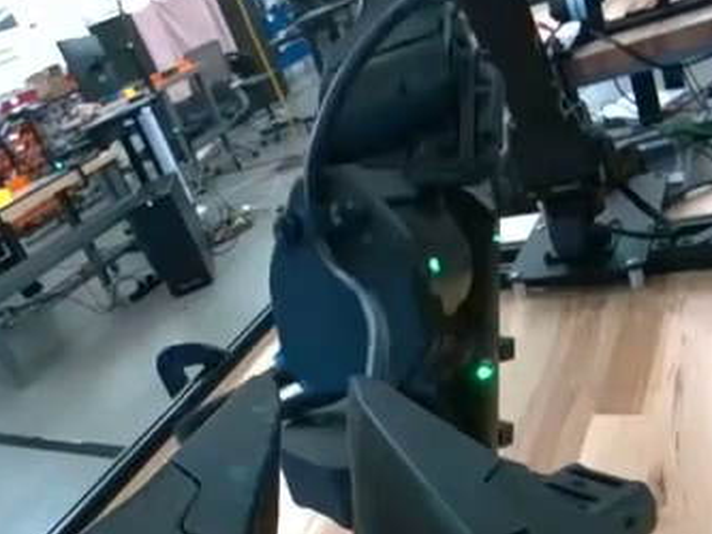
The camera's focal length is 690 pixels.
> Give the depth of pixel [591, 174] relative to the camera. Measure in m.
0.651 metres
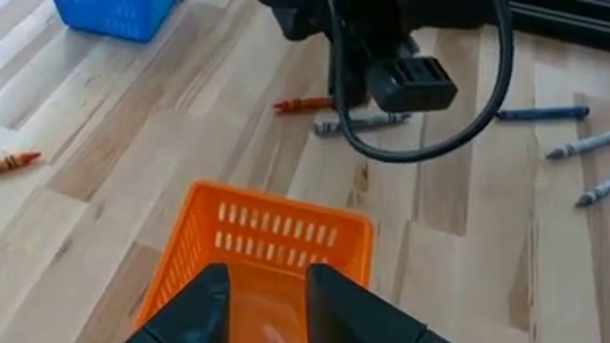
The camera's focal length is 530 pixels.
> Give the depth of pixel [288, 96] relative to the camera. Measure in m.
0.480 metres
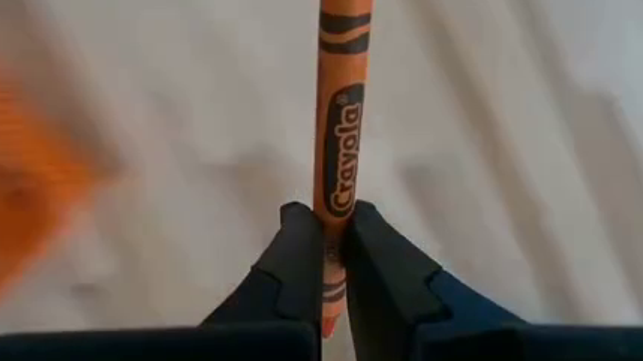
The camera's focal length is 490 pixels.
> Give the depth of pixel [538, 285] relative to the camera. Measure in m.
0.282 metres
